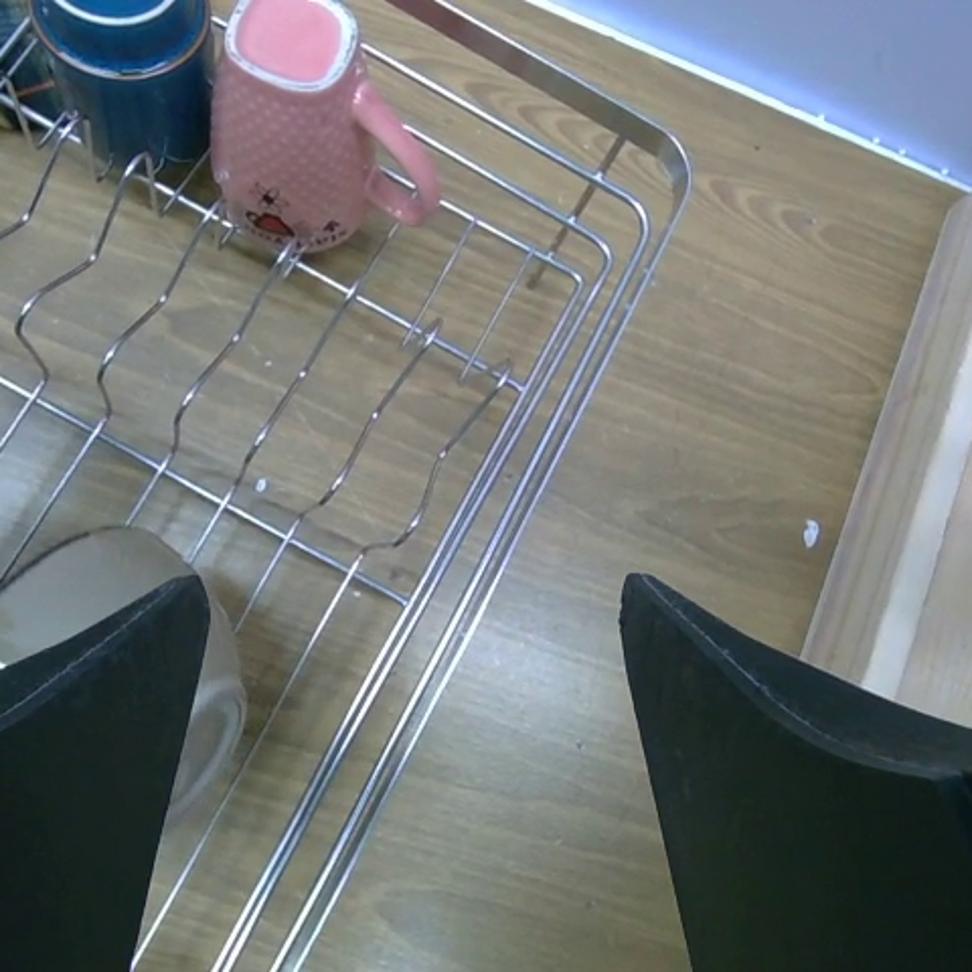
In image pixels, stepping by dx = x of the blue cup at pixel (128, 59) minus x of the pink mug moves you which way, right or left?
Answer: Left
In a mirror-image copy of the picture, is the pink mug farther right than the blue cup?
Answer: No
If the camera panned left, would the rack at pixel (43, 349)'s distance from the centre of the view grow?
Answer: No
